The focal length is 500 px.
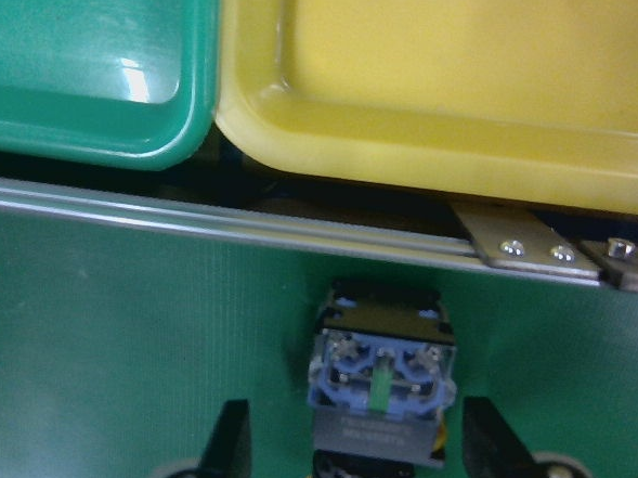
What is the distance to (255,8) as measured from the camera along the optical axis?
0.173 m

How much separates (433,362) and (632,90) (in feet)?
0.410

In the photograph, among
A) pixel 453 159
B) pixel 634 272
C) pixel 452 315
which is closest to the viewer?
pixel 634 272

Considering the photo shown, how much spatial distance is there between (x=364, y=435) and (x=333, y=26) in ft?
0.488

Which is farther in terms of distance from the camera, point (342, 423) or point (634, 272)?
point (342, 423)

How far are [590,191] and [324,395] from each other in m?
0.116

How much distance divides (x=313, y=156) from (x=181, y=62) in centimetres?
5.5

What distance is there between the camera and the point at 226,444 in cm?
12.6

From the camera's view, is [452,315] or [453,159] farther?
[452,315]

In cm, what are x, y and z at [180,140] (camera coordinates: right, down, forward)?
(-4.8, -3.4, 17.6)

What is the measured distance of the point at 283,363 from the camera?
8.56 inches

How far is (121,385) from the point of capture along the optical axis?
224 millimetres

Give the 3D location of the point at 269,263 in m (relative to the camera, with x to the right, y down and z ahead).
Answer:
(-0.021, 0.010, 0.211)

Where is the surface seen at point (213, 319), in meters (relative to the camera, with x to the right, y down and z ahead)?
(-0.044, 0.034, 0.211)

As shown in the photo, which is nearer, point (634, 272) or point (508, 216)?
point (634, 272)

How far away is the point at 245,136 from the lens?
0.580 feet

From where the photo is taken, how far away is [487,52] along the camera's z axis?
0.612ft

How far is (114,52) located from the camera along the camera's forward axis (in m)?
0.195

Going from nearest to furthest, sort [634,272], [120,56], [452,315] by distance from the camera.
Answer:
[634,272] < [120,56] < [452,315]

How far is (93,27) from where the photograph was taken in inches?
7.58

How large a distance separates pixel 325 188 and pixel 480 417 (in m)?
0.103

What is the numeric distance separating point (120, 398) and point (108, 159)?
0.110 m

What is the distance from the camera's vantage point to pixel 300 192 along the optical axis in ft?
0.669
